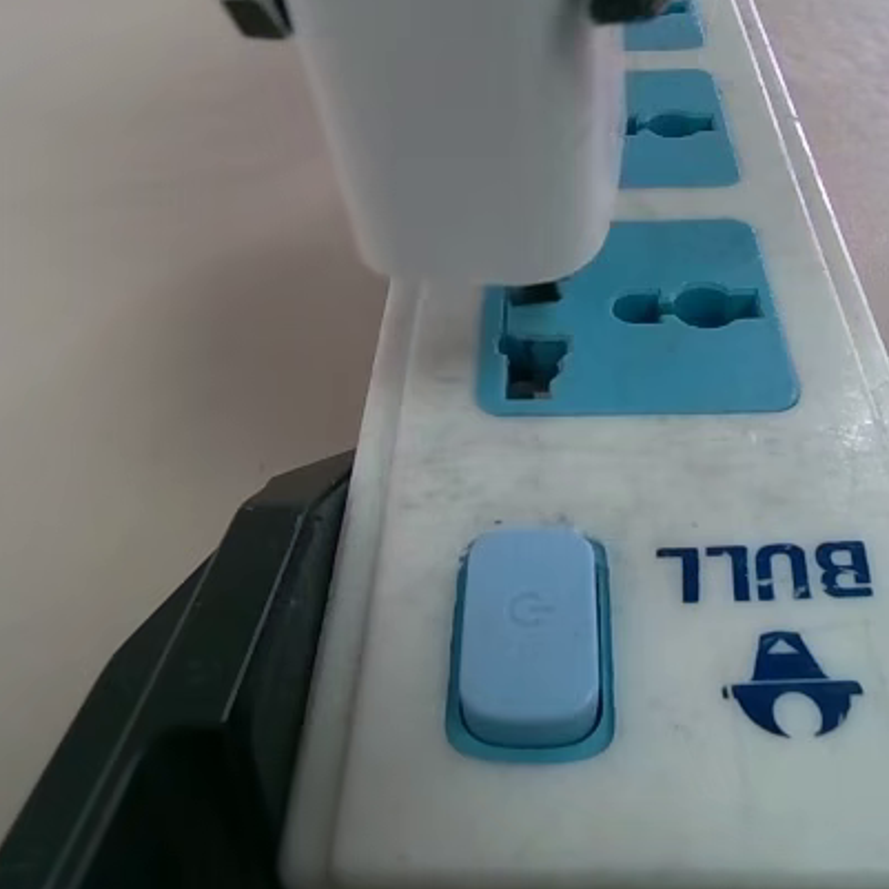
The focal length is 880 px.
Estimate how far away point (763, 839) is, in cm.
6.2
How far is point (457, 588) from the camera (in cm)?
7.8
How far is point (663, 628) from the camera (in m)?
0.074
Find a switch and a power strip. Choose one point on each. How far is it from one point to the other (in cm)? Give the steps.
Switch: pixel (526, 672), depth ≈ 7.0 cm
Power strip: pixel (816, 759), depth ≈ 6.6 cm
Difference in the image plane ≈ 2.3 cm
Depth difference = 7.0 - 6.6 = 0.4 cm
Total distance = √(difference in the image plane² + depth difference²) = √(2.3² + 0.4²) = 2.3 cm
